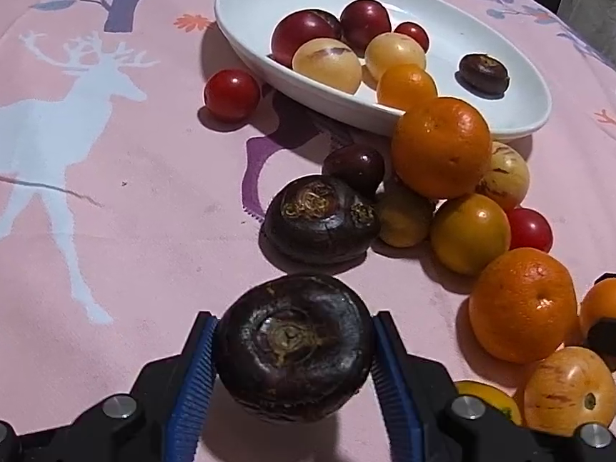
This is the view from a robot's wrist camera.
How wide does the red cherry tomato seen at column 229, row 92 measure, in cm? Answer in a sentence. Width-wise, the red cherry tomato seen at column 229, row 92 comes in at 3.0 centimeters.
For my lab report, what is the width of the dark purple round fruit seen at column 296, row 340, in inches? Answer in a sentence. To grasp the dark purple round fruit seen at column 296, row 340, the gripper must open about 1.6 inches.
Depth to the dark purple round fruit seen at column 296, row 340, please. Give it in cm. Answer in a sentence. The camera is separated from the dark purple round fruit seen at column 296, row 340 by 10.6 centimeters.
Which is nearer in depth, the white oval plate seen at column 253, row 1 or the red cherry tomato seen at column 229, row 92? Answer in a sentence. Measured from the camera, the closer of the white oval plate seen at column 253, row 1 and the red cherry tomato seen at column 229, row 92 is the red cherry tomato.
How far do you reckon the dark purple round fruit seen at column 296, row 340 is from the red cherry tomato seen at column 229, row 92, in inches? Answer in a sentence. Going straight from the dark purple round fruit seen at column 296, row 340 to the red cherry tomato seen at column 229, row 92 covers 6.3 inches.
